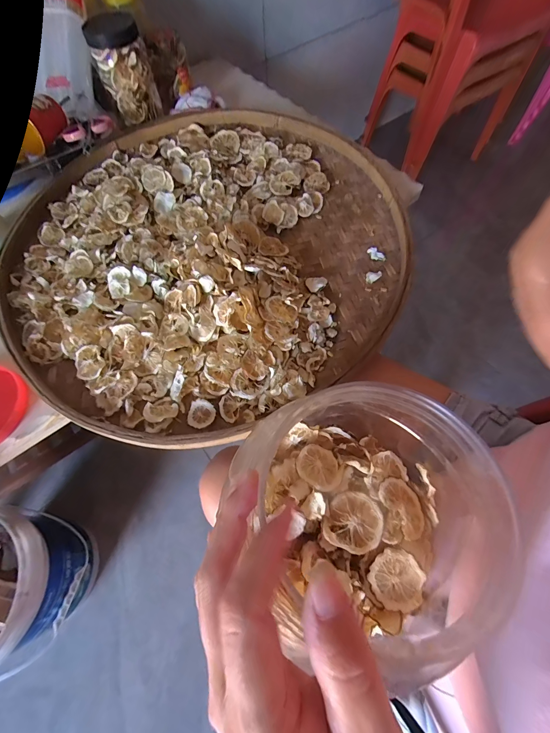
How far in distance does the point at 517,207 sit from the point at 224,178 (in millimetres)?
1181

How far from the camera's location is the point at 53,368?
0.43m

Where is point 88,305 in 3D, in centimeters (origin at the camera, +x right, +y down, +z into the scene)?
(-27.9, -9.0, 45.5)

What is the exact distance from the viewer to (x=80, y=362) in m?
0.42

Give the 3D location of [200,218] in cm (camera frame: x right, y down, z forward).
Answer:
(-12.7, -25.1, 52.2)

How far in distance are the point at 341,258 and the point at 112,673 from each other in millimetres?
978

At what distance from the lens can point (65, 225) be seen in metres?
0.54

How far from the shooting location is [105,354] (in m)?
0.43

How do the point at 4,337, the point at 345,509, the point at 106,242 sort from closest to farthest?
the point at 345,509 < the point at 4,337 < the point at 106,242

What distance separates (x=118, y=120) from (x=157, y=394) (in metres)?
0.67

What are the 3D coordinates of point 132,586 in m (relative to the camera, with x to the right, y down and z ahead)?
(-0.347, 0.533, 0.738)

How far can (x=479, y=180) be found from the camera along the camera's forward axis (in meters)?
1.21

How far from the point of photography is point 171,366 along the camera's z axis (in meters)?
0.41

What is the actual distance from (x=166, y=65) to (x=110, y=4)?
0.14 metres

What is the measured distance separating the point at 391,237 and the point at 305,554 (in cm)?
48.3

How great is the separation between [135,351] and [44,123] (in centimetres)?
50.9

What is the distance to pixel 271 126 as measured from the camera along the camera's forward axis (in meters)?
0.64

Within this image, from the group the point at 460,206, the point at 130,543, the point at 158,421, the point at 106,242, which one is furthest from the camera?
the point at 460,206

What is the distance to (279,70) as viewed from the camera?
3.830 ft

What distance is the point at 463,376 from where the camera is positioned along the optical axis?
917mm

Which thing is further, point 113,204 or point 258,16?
point 258,16

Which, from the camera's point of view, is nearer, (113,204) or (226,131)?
(113,204)

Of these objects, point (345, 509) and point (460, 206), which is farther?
point (460, 206)
